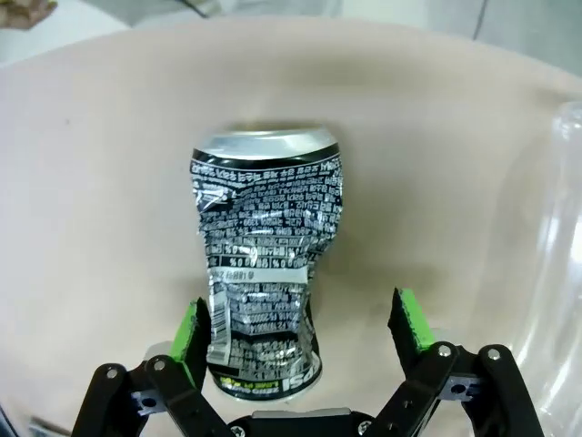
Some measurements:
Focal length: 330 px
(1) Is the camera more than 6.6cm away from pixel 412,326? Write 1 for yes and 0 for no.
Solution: 1
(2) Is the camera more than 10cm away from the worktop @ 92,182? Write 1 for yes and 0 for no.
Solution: 1
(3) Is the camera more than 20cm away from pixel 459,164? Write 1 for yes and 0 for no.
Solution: 0
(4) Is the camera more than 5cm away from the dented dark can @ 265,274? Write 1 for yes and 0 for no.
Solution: 1
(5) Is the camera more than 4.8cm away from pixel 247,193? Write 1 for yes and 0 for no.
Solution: 1
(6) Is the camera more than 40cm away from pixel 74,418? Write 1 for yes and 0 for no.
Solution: 0
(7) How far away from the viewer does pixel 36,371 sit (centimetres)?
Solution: 19.9cm
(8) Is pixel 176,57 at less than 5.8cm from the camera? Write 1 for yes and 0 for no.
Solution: 0
